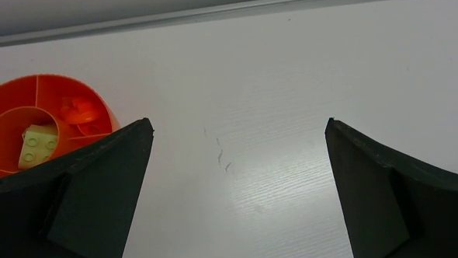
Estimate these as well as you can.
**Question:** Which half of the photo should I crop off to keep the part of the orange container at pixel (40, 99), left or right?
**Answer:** Right.

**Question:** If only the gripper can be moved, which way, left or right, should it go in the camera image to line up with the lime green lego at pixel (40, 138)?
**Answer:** Left.

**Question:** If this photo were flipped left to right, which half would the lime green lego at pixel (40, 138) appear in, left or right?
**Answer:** Right.

